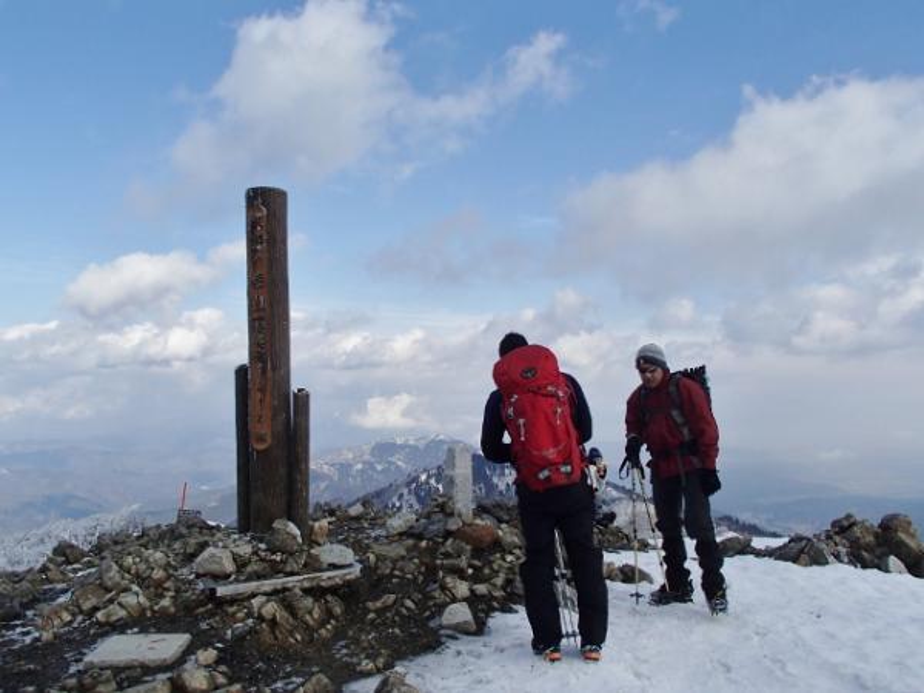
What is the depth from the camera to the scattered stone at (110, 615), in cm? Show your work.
Edges: (95, 615), (128, 615)
Real size across the view ≈ 34.3 cm
Size in pixels = 128 − 95 = 33 px
Focal length ≈ 690 px
Depth = focal length × real size / size in pixels = 690 × 34.3 / 33 = 717.2 cm
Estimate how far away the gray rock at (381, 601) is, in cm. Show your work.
Edges: (367, 607), (396, 597)
Real size across the view ≈ 34.3 cm
Size in pixels = √((396 − 367)² + (607 − 597)²) = 31 px
Depth = focal length × real size / size in pixels = 690 × 34.3 / 31 = 763.5 cm
